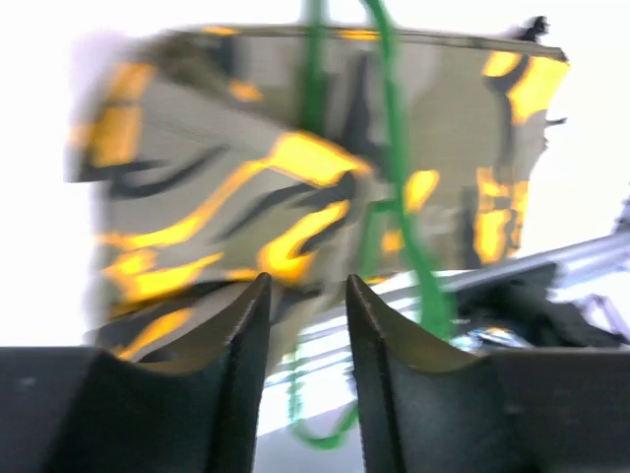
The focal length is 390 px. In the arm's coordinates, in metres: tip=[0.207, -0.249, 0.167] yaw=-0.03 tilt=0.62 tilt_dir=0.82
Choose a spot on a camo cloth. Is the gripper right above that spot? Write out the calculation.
Camo cloth: pixel (246, 177)
Spot straight below the gripper: (241, 211)
Offset right in the image ≈ 0.004 m
Offset up in the image ≈ 0.019 m
Image right, in the arm's axes = (cos(yaw), sin(yaw)) = (cos(-0.03), sin(-0.03)) = (1.000, -0.030)
Image up, in the arm's axes = (-sin(yaw), cos(yaw)) = (0.030, 1.000)
Move = offset right × image right + offset up × image up = 0.004 × (1.000, -0.030) + 0.019 × (0.030, 1.000) = (0.005, 0.019) m
Goal = tip + move = (0.207, -0.249) + (0.005, 0.019) = (0.212, -0.230) m
Length of the move = √(0.005² + 0.019²) = 0.01965 m
Lined up (within 0.02 m)? 0.01965 < 0.02, so yes
